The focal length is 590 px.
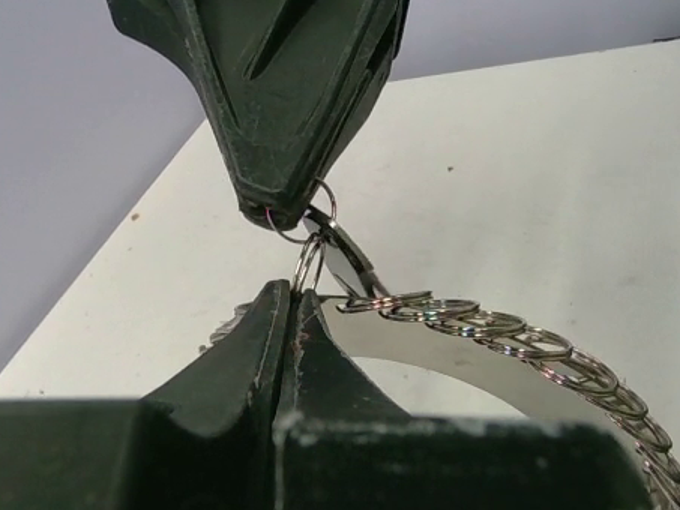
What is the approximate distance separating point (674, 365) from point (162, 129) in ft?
2.437

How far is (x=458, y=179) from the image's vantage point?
0.599 metres

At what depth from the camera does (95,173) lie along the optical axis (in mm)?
785

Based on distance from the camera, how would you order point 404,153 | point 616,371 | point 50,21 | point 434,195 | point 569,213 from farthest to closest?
point 50,21, point 404,153, point 434,195, point 569,213, point 616,371

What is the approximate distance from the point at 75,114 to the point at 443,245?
52.1 centimetres

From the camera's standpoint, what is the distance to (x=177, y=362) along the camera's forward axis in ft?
1.851

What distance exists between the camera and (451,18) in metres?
0.756

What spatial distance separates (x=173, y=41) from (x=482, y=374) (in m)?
0.137

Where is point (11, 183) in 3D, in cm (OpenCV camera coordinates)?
(-39.5, -8.5, 68.4)

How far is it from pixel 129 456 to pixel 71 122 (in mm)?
814

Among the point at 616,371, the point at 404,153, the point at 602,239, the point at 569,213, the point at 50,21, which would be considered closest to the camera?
the point at 616,371

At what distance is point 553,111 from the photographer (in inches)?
24.32

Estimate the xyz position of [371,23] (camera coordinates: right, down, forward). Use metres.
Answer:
(0.008, -0.059, 0.147)

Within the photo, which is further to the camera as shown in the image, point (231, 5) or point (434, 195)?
point (434, 195)

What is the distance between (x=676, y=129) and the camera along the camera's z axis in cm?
53.5

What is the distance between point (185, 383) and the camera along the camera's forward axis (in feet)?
0.280

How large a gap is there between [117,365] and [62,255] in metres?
0.234

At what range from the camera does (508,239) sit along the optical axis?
20.36 inches

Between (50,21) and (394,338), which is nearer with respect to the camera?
(394,338)

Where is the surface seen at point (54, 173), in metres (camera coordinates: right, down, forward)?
(-0.365, -0.105, 0.732)

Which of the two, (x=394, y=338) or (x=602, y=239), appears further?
(x=602, y=239)

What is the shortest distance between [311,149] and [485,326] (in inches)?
2.53

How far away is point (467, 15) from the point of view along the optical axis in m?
0.745
